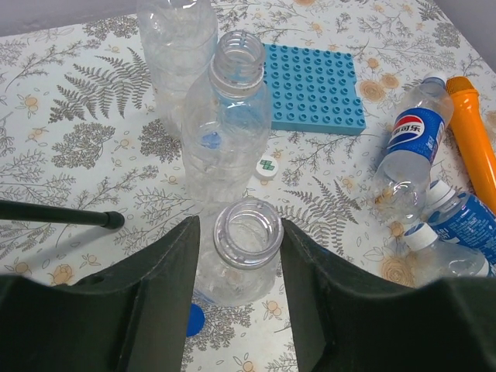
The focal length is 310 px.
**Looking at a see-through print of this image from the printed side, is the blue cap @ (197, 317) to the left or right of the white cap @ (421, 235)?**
Left

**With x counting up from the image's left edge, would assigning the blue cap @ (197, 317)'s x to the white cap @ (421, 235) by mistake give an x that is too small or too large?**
Too small

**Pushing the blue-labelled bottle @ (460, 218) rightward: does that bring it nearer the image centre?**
No

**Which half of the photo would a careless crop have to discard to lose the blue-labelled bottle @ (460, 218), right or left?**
Right

